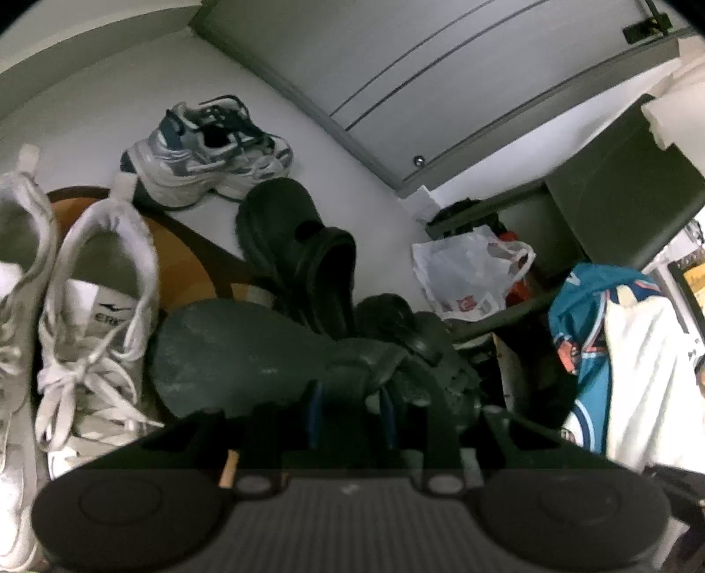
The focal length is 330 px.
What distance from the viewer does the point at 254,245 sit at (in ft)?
1.205

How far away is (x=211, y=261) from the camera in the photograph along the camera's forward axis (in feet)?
1.128

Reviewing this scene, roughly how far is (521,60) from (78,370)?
0.868m

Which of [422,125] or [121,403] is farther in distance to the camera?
[422,125]

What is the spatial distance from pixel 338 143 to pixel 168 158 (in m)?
0.538

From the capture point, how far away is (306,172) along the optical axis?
1.851 ft

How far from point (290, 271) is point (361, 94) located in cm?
53.7

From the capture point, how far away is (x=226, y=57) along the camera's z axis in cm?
52.4

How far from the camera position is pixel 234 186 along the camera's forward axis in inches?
14.80

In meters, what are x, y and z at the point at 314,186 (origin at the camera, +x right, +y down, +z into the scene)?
(-0.063, -0.227, 0.563)

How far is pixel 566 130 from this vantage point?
58.7 centimetres

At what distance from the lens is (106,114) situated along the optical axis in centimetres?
28.2

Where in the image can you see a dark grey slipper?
(247, 353)

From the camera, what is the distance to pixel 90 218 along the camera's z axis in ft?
0.536

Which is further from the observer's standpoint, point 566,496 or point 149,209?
point 149,209

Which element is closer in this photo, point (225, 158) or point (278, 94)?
point (225, 158)

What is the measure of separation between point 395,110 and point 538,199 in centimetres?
45.4

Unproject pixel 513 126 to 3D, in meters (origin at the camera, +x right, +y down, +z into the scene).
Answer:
(0.394, -0.440, 0.617)
